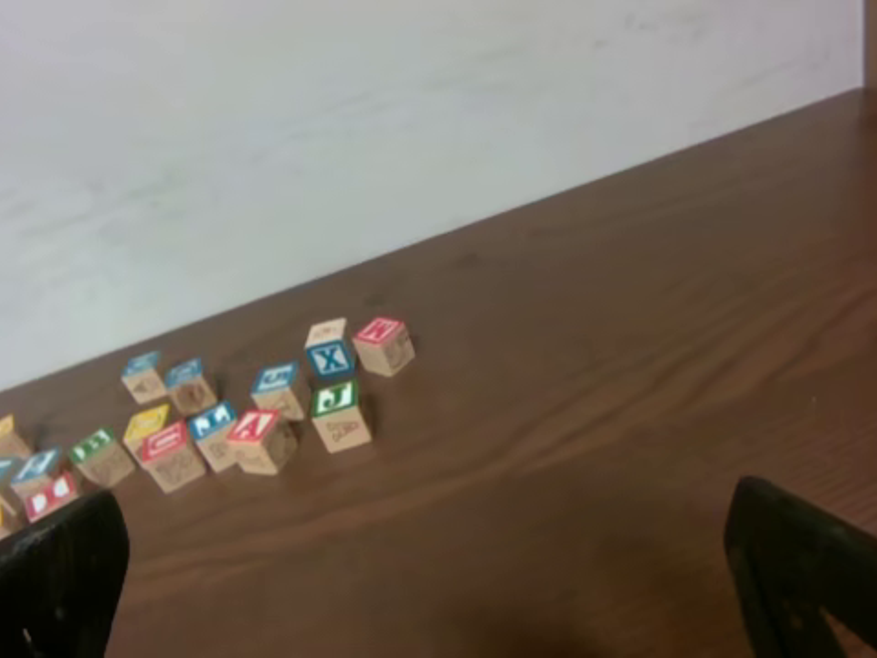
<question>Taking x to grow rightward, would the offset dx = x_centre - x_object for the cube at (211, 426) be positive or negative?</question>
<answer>positive</answer>
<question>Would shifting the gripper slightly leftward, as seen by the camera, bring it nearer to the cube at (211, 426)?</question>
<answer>yes</answer>
